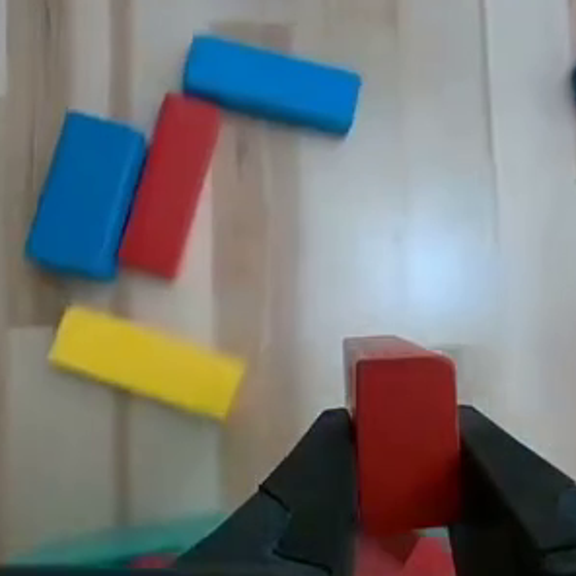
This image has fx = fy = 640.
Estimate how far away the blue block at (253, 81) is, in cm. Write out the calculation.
Actual size: about 7.4 cm
Endpoints: (187, 64), (355, 107)
Apparent size = sqrt((355 - 187)^2 + (107 - 64)^2) = 173 px
Distance from the camera = focal length * actual size / apparent size = 640 * 7.4 / 173 = 27.4 cm
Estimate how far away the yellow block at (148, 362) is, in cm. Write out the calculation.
Actual size: about 7.4 cm
Endpoints: (59, 332), (234, 391)
Apparent size = sqrt((234 - 59)^2 + (391 - 332)^2) = 185 px
Distance from the camera = focal length * actual size / apparent size = 640 * 7.4 / 185 = 25.6 cm
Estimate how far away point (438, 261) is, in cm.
29.5
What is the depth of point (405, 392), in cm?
8.9
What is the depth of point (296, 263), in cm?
28.5
